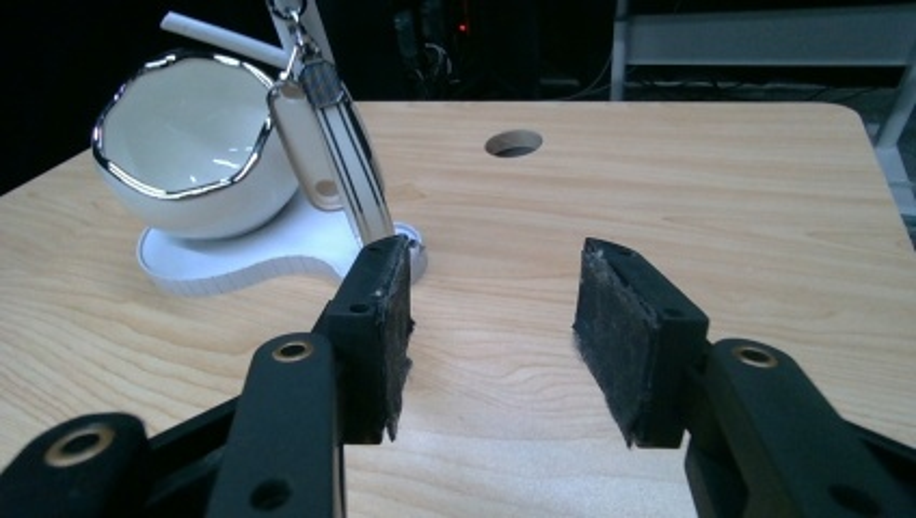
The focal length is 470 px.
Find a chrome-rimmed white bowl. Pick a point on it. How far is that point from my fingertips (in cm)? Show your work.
Where the fingertips would meet: at (493, 294), depth ≈ 11.2 cm
Chrome-rimmed white bowl: at (193, 162), depth ≈ 35.9 cm
Forward = object depth − fingertip depth = 35.9 − 11.2 = 24.7 cm
Right of the fingertips ≈ -21.1 cm
Down from the fingertips ≈ -8.3 cm
Straight-line distance = √(forward² + right² + down²) = √(24.7² + (-21.1)² + (-8.3)²) = 33.5 cm
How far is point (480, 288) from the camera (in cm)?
27.8
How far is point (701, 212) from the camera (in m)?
0.295
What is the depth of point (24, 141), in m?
0.938
